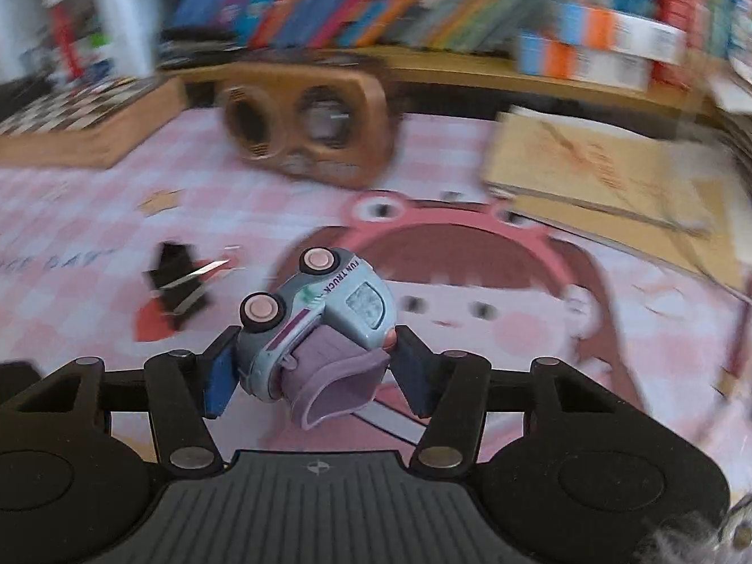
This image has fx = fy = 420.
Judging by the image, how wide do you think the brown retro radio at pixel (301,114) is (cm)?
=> 8.8
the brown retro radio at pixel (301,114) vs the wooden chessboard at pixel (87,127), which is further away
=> wooden chessboard
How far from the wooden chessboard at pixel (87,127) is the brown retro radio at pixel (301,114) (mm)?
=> 222
